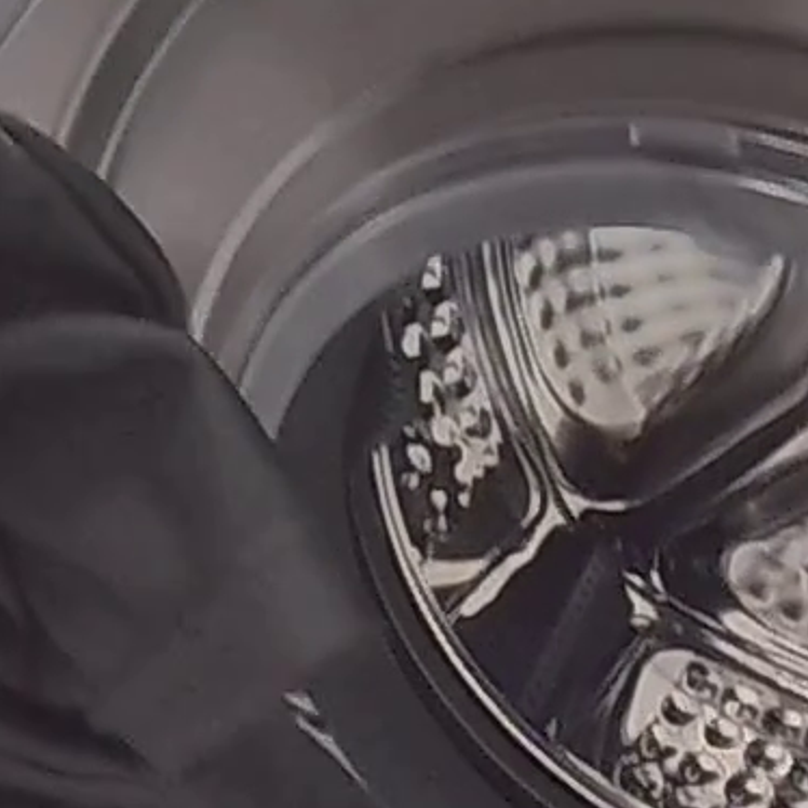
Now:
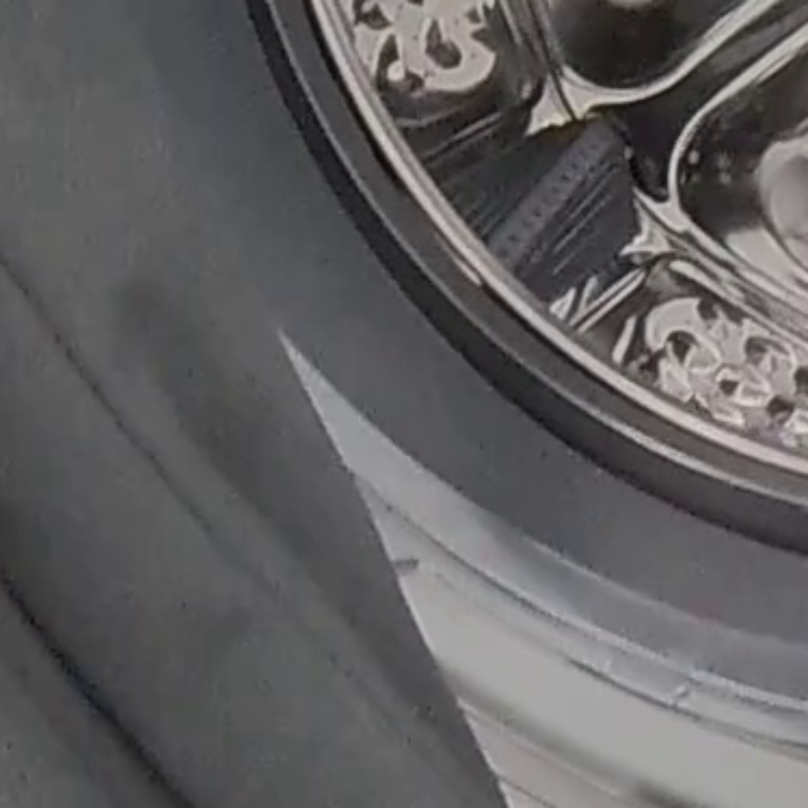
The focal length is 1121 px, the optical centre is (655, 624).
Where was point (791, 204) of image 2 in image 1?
[750, 584]
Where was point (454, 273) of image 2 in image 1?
[519, 756]
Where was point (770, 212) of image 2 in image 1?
[734, 590]
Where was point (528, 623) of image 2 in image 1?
out of view
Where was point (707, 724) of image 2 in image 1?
out of view
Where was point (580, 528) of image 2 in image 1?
out of view
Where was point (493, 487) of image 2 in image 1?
out of view
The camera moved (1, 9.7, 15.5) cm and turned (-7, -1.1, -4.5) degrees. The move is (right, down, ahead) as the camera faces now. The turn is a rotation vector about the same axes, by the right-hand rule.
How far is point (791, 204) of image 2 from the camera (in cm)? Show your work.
Match in image 1: (750, 584)
Lens distortion: too large to triangulate
Depth ≈ 50.1 cm
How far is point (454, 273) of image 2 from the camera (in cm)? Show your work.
Match in image 1: (519, 756)
Lens distortion: too large to triangulate
Depth ≈ 30.3 cm
